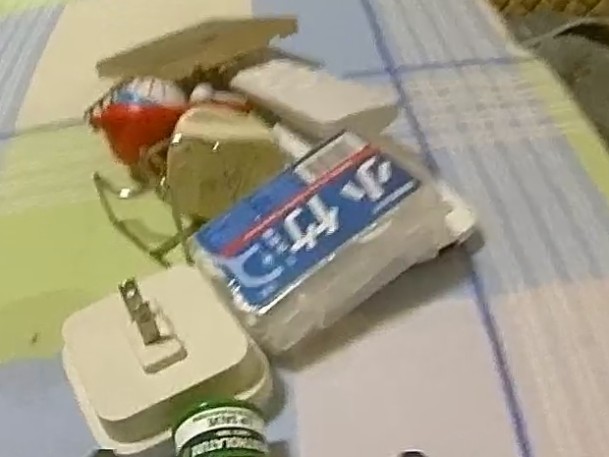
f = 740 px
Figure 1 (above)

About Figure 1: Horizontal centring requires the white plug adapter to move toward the right.
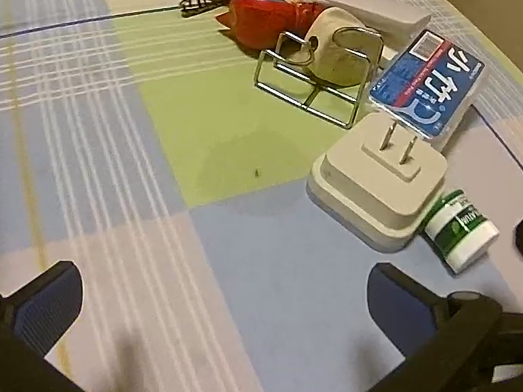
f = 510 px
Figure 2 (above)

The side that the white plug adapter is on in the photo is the right.
